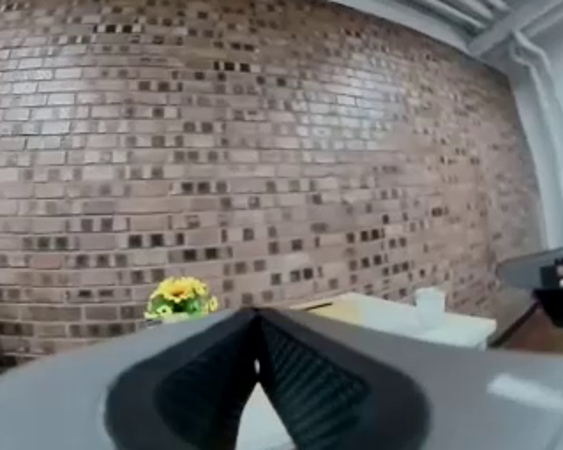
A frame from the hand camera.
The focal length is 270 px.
Operator: Next: depth of the point at 376,320 minus depth of the point at 232,337. (in mm) Answer in a sentence.
Robot: The gap is 672mm.
Operator: Give me the depth of the cup. (in mm) Tell me briefly.
Robot: Around 609mm.
